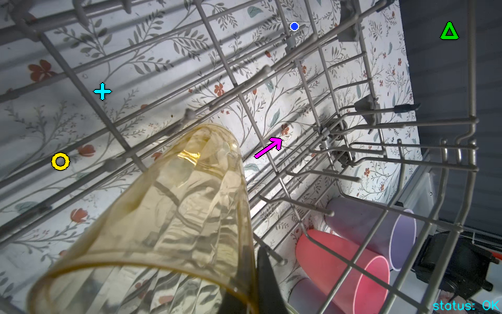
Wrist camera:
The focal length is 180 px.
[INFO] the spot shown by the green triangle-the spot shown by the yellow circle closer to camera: The spot shown by the yellow circle
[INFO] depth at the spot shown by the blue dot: 246 mm
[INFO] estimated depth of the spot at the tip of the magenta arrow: 246 mm
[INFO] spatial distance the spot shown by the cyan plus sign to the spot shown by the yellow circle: 61 mm
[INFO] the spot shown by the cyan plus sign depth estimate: 149 mm
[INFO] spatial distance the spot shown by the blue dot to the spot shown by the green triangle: 402 mm
